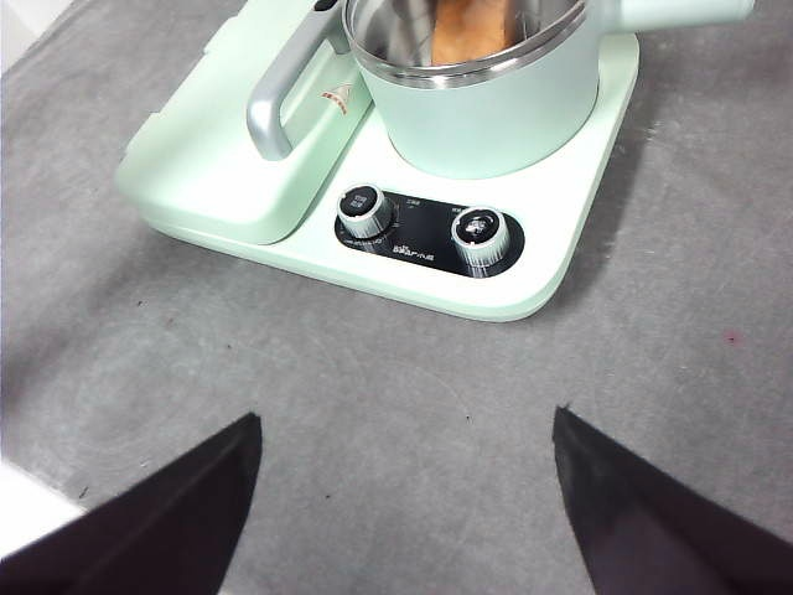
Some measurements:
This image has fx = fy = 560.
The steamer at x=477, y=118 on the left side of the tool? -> nope
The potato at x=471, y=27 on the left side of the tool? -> nope
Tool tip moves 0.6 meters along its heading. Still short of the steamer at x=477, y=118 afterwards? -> nope
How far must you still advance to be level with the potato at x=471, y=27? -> 26.5 centimeters
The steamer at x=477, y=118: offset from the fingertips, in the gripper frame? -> 4.2 centimeters to the right / 5.0 centimeters up / 24.3 centimeters forward
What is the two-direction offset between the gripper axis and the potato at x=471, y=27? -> 3.8 centimeters to the right / 10.0 centimeters up
